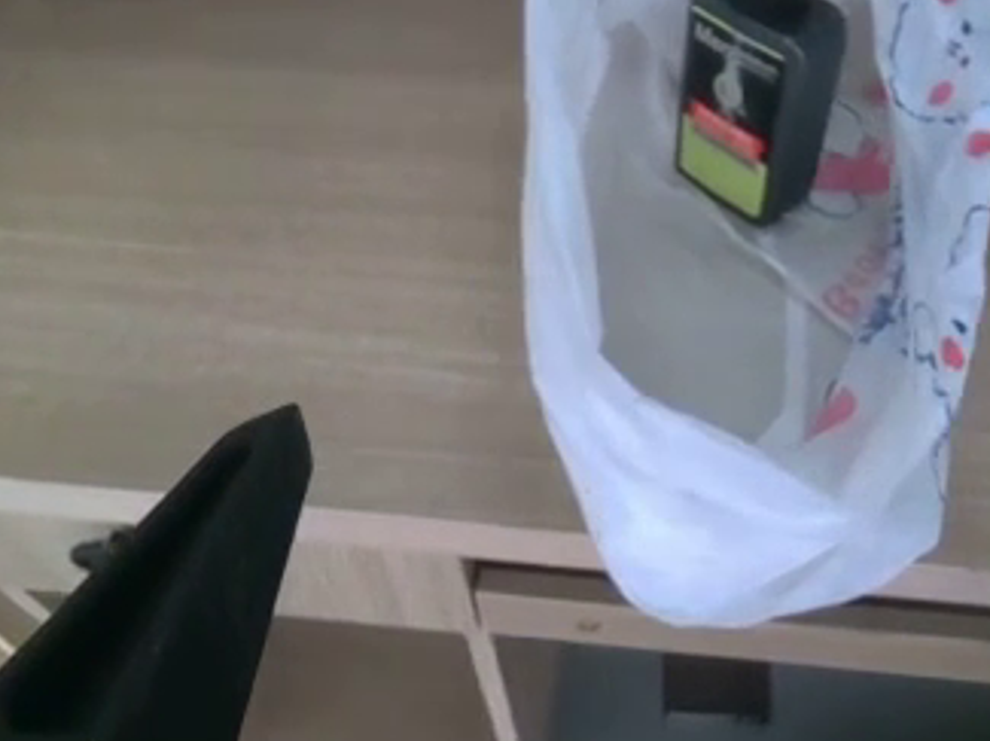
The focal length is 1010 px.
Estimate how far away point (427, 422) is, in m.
0.413
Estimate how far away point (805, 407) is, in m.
0.414
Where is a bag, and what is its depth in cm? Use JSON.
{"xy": [750, 352], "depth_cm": 43.1}
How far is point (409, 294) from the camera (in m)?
0.450
